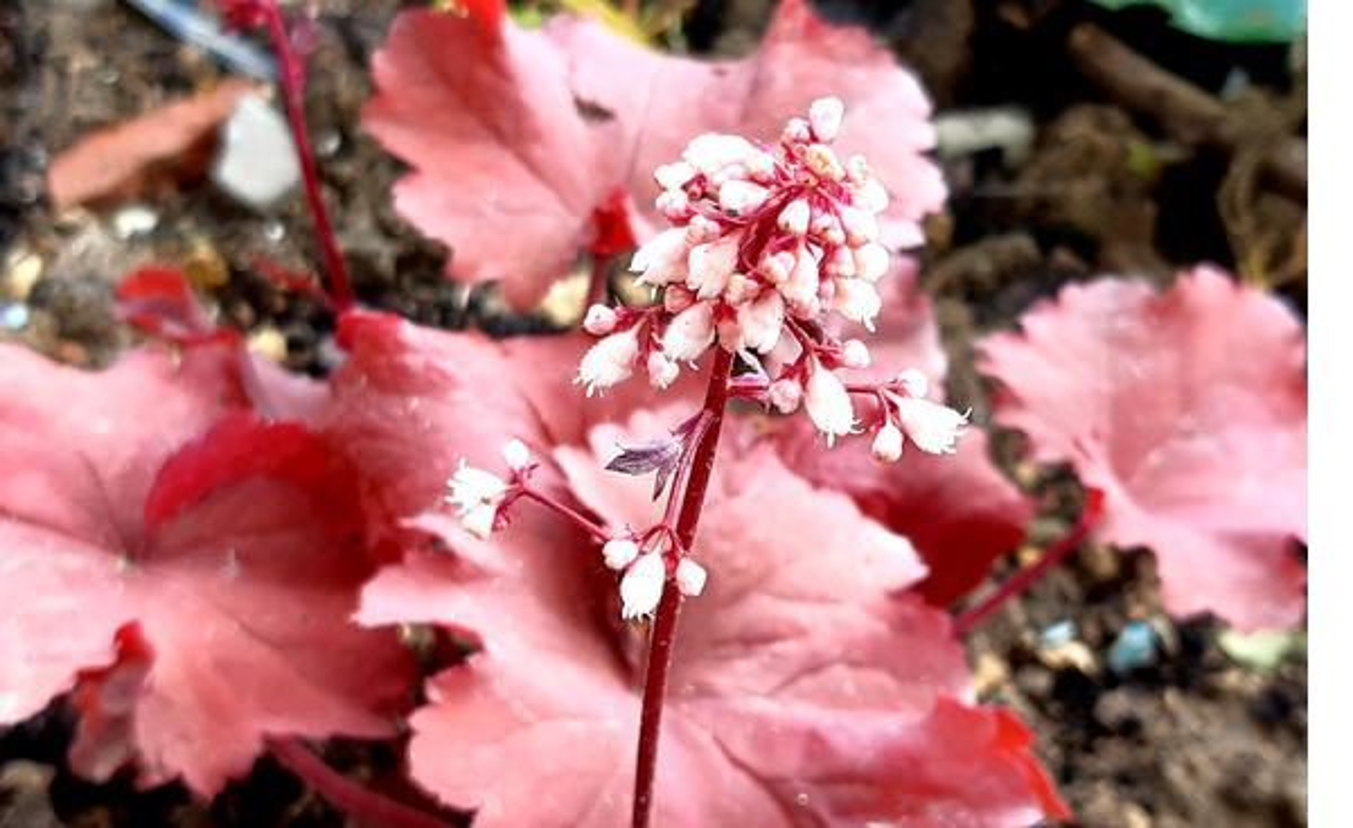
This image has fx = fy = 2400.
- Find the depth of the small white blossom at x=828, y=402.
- 10.3 in.
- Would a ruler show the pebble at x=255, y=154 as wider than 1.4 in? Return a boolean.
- False
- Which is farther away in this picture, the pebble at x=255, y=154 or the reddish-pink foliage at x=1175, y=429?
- The pebble.
